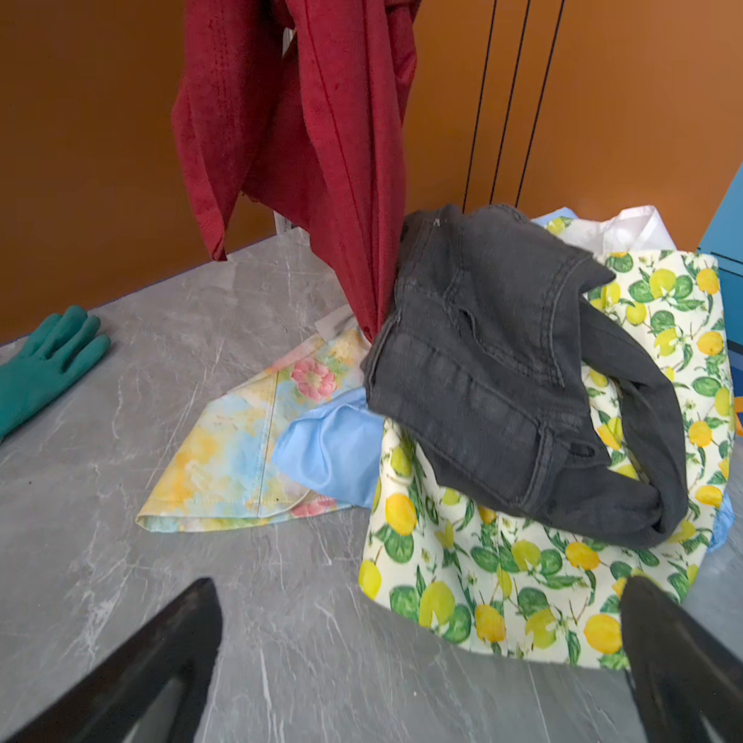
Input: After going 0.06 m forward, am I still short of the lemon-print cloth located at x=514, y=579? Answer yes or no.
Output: yes
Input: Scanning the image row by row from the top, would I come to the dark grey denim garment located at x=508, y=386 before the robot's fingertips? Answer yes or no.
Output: yes
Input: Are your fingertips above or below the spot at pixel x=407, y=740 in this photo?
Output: above
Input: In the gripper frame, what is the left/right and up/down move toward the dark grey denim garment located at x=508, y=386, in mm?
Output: right 62 mm and down 54 mm
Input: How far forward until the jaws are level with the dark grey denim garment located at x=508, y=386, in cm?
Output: 18.2 cm
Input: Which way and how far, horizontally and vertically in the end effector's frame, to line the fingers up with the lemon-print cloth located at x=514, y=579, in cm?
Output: right 6.8 cm and down 17.3 cm
